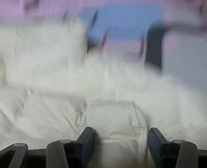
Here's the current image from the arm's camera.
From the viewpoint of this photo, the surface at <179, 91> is 164 millimetres away.
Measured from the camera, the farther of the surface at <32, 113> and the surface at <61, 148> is the surface at <32, 113>.
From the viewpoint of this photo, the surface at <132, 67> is 191 millimetres away.
